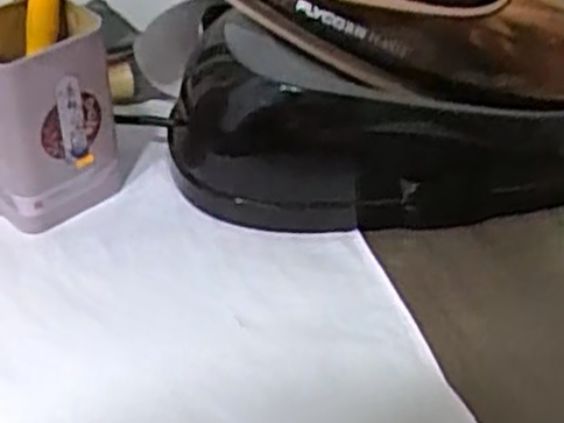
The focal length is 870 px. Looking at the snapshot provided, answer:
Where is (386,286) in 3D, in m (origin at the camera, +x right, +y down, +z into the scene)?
(0.058, 0.042, 0.484)

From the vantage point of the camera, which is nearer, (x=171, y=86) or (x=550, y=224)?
(x=550, y=224)

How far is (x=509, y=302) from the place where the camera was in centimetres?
48.1

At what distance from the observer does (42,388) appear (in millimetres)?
421

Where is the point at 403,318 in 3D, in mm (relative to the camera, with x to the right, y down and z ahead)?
(66, 58, 466)

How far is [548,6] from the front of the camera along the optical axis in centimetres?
53.9

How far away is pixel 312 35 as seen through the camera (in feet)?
1.564

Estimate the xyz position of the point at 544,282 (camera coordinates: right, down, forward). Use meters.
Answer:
(0.151, 0.041, 0.495)

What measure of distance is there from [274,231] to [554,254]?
0.167 metres

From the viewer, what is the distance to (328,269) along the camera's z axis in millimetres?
490

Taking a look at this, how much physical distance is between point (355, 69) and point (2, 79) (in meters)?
0.187

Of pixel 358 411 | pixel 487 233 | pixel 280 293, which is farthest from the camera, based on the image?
pixel 487 233

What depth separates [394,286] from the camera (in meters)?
0.487

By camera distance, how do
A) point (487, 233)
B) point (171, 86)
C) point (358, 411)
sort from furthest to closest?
point (171, 86)
point (487, 233)
point (358, 411)

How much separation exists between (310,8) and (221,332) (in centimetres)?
17.8

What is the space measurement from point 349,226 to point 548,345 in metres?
0.131

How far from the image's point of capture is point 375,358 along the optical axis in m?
0.441

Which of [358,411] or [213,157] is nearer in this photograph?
[358,411]

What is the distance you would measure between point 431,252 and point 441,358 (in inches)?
2.83

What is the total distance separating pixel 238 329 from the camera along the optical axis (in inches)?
18.02

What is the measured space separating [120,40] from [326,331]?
0.891ft

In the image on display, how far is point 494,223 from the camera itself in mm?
533

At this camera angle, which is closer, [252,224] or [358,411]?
[358,411]
